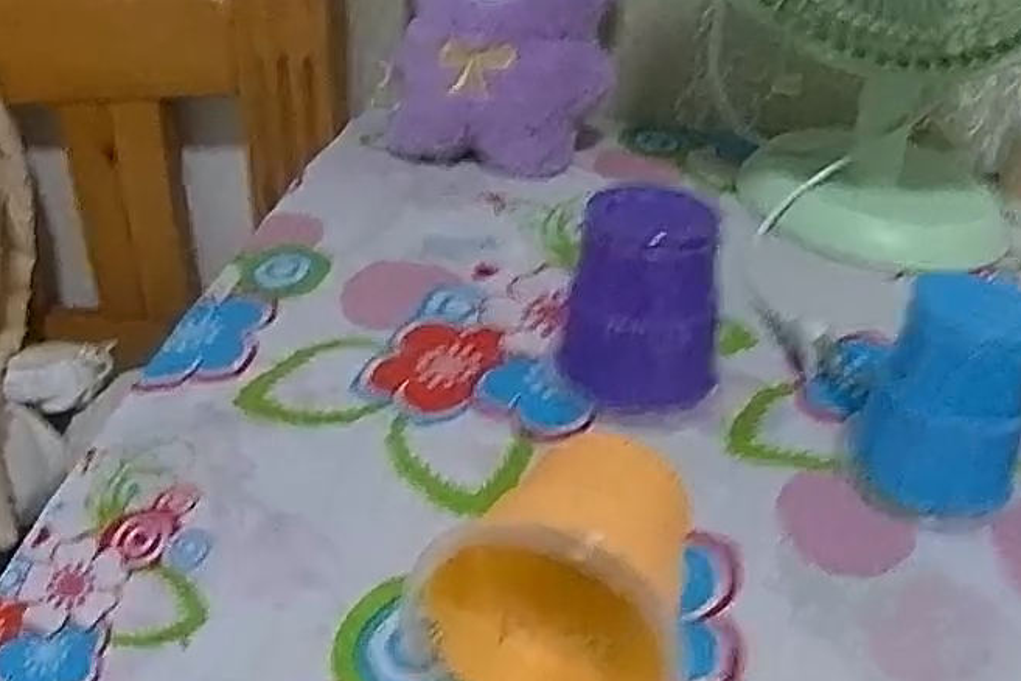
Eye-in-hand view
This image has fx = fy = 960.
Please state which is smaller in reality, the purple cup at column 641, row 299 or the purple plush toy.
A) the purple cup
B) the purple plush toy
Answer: A
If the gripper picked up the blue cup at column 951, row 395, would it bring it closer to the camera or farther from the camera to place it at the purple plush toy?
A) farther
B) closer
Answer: A
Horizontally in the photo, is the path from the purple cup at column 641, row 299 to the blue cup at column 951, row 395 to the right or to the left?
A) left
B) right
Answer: B
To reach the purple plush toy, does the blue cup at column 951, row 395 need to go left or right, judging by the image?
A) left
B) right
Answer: A
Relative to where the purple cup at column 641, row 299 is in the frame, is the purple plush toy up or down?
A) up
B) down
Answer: A
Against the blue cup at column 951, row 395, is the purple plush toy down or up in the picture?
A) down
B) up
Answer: B
